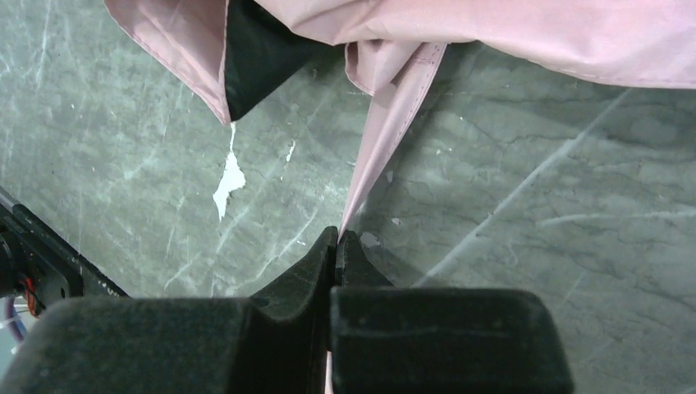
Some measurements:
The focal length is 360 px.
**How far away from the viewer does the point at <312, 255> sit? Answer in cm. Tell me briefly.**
Roughly 11.1 cm from the viewpoint.

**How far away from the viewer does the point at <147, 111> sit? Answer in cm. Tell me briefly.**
Roughly 20.3 cm from the viewpoint.

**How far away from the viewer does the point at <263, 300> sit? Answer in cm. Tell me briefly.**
Roughly 7.5 cm from the viewpoint.

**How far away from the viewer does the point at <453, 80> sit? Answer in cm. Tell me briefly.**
Roughly 12.0 cm from the viewpoint.

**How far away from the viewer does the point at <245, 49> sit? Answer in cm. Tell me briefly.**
Roughly 11.6 cm from the viewpoint.

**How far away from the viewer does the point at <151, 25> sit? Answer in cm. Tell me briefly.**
Roughly 12.4 cm from the viewpoint.

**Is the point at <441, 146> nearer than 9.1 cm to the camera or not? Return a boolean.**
false

